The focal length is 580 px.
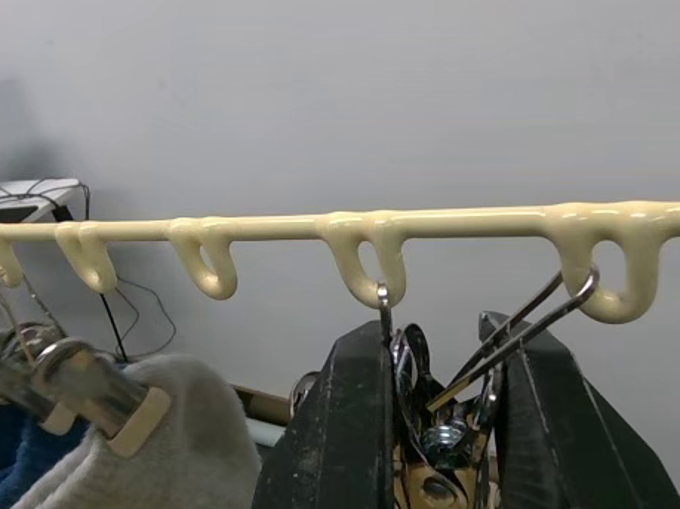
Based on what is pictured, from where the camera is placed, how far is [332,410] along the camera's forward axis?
7.2 cm

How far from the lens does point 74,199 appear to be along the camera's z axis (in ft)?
3.26

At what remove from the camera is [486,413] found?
83 mm

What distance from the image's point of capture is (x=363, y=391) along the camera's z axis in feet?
0.24

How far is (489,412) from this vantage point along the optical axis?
8.2 cm

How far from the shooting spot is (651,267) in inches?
3.14

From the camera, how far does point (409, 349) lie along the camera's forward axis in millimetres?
87

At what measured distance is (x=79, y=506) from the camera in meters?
0.13

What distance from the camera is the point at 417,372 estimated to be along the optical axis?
0.09 metres
